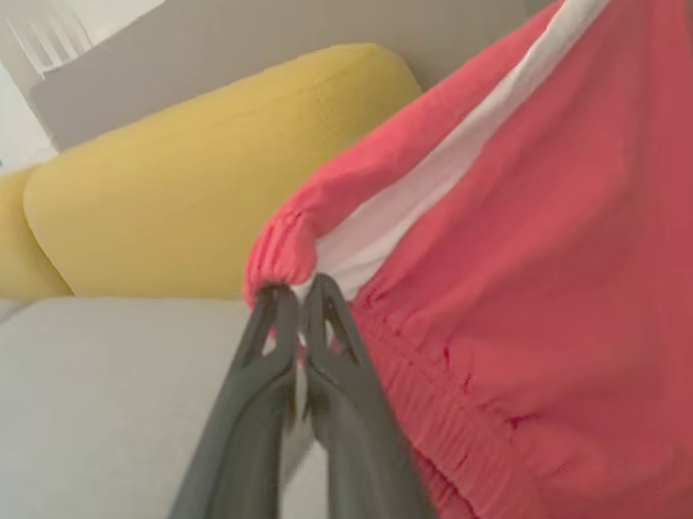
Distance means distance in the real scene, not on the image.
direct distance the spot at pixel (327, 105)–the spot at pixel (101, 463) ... 564 millimetres
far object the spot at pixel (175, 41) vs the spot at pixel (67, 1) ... the spot at pixel (67, 1)
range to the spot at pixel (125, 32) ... 1198 millimetres
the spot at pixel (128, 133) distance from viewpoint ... 1033 millimetres
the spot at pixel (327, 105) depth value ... 721 millimetres
